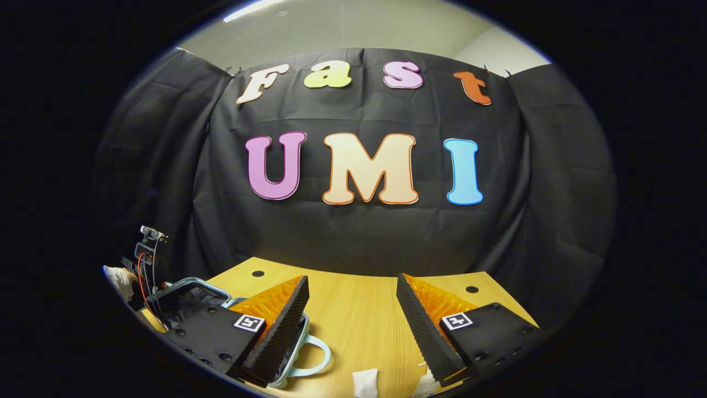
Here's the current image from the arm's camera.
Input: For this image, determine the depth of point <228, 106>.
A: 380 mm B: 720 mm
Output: B
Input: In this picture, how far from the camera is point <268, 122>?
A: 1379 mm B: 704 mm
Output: B
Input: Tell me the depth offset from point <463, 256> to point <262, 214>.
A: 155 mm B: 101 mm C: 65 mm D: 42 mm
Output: B
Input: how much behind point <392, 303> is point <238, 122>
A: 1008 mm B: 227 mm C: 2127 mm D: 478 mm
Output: B
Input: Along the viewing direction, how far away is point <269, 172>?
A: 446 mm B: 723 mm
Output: B
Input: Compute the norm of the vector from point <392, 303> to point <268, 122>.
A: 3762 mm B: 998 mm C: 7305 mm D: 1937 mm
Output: B
